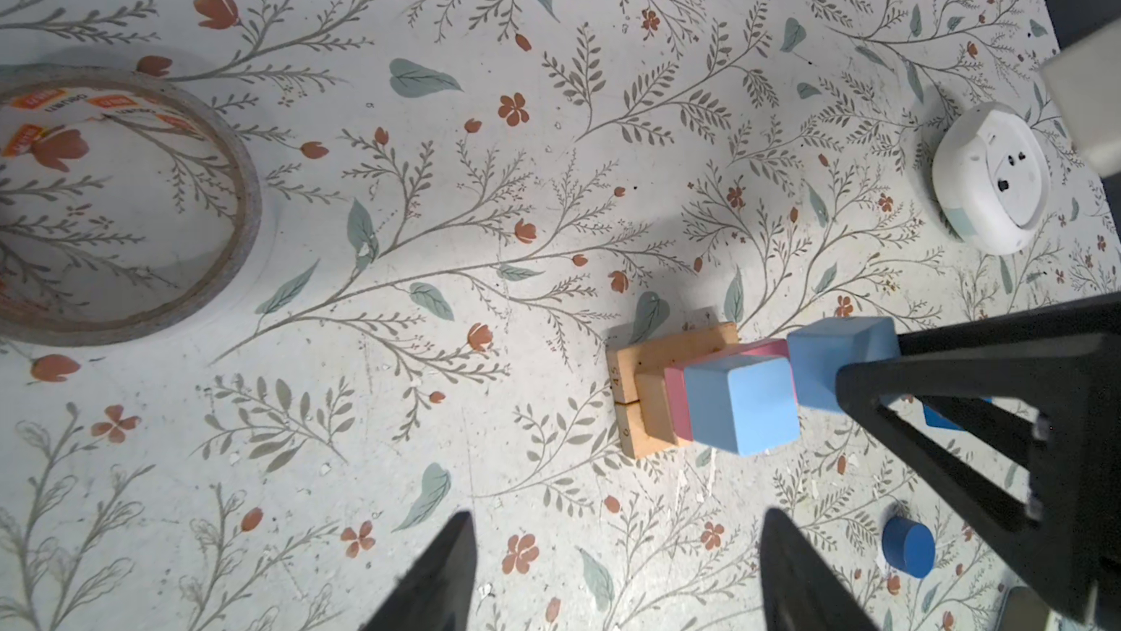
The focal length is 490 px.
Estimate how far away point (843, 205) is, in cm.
34.6
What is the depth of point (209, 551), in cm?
17.9
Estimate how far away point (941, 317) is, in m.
0.371
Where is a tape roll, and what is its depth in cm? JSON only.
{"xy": [84, 209], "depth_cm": 17.9}
